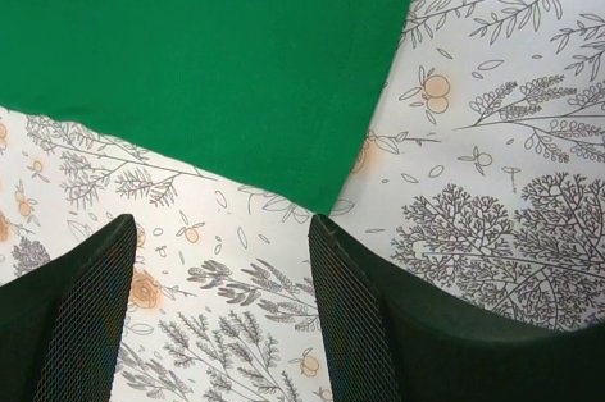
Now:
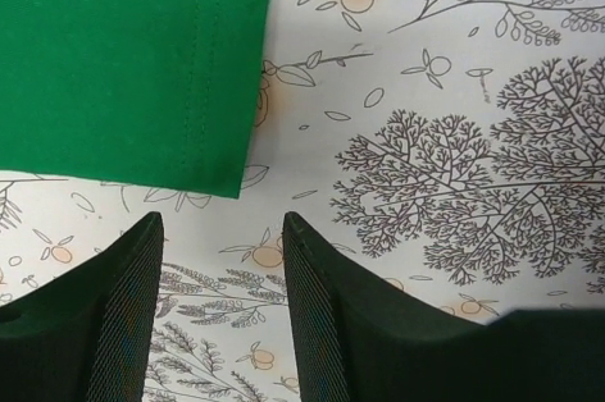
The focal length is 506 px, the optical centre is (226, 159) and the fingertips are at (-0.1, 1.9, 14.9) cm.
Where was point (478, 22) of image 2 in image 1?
[514, 136]
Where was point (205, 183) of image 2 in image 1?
[309, 199]
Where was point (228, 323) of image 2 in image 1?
[293, 324]
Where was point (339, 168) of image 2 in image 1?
[402, 216]
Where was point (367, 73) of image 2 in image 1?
[434, 153]
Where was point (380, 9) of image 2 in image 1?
[450, 114]
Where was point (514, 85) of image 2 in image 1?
[534, 184]
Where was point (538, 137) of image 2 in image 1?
[549, 228]
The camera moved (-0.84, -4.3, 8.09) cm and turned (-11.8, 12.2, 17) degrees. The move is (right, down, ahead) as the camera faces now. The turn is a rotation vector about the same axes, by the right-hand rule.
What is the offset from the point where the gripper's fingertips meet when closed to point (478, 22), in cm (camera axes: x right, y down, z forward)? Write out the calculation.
In image 1: (514, 136)
Lens distortion: small
Without the rotation = (514, 136) rotated by (11.8, -12.2, -17) degrees = (363, -28)
Shift in x = 363 - 478 = -115 px
Pixels from centre = 363 - 226 = 137 px
Depth = (focal length * move right - pixels from centre * move ahead) / shift = (506 * (-0.84) - 137 * 8.09) / (-115) = (-425.04 - 1108.33) / (-115) = -1533.37 / (-115) = 13.3 cm
Right of the camera = (x - centre x) * depth / focal length = (478 - 226) * 13.3 / 506 = 6.6 cm
Down from the camera = (y - centre y) * depth / focal length = (22 - 159) * 13.3 / 506 = -3.6 cm
Offset = (right, down, depth) - fingertips = (6.6, -3.6, 13.3) - (-0.1, 1.9, 14.9) = (6.7, -5.5, -1.6) cm
Between the fingers? no
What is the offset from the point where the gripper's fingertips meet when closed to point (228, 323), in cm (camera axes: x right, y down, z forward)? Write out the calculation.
In image 1: (293, 324)
Lens distortion: small
Without the rotation = (293, 324) rotated by (11.8, -12.2, -17) degrees = (213, 205)
Shift in y = 205 - 323 = -118 px
Pixels from centre = 205 - 159 = 46 px
Depth = (focal length * move down - pixels from centre * move ahead) / shift = (506 * (-4.3) - 46 * 8.09) / (-118) = (-2175.8 - 372.14) / (-118) = -2547.94 / (-118) = 21.6 cm
Right of the camera = (x - centre x) * depth / focal length = (228 - 226) * 21.6 / 506 = 0.1 cm
Down from the camera = (y - centre y) * depth / focal length = (323 - 159) * 21.6 / 506 = 7.0 cm
Offset = (right, down, depth) - fingertips = (0.1, 7.0, 21.6) - (-0.1, 1.9, 14.9) = (0.2, 5.1, 6.7) cm
Between the fingers? no
